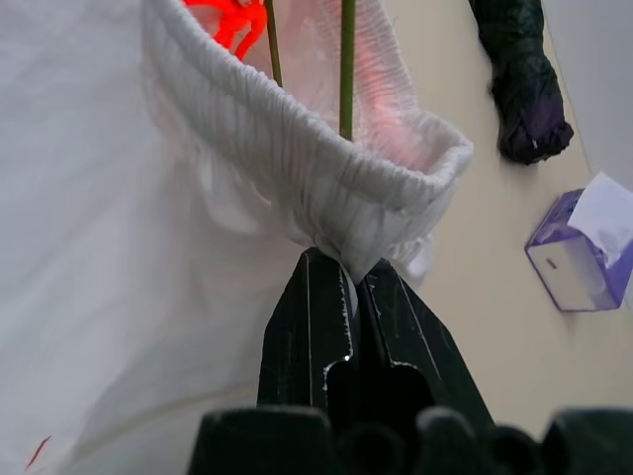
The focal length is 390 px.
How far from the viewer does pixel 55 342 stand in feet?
0.591

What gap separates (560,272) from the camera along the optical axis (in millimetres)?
414

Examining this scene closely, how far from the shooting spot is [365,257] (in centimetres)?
7.1

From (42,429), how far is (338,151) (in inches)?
7.56

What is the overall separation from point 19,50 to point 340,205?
234 mm

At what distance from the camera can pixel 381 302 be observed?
2.57 inches

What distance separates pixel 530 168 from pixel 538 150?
0.052 metres

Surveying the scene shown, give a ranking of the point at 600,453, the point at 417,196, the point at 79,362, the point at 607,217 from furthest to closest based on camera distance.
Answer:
the point at 607,217 → the point at 79,362 → the point at 417,196 → the point at 600,453

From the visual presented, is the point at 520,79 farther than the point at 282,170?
Yes

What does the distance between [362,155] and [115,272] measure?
17.8 centimetres

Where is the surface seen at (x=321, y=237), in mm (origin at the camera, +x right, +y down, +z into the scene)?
(2, 1, 75)

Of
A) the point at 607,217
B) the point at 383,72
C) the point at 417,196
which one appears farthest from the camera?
the point at 607,217

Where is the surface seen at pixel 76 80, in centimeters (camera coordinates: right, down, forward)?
(-13.4, -8.7, 22.0)

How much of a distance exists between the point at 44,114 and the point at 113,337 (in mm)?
125

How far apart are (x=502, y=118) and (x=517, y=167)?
0.060m

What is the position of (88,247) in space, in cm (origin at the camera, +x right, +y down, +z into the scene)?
(-11.4, 0.7, 19.8)

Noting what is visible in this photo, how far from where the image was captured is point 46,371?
0.176 meters

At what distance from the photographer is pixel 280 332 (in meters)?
0.063

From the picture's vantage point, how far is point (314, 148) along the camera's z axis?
66 mm

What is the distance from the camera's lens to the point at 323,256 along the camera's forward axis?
74 millimetres

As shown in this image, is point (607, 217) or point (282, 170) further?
point (607, 217)

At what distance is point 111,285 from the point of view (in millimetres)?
197
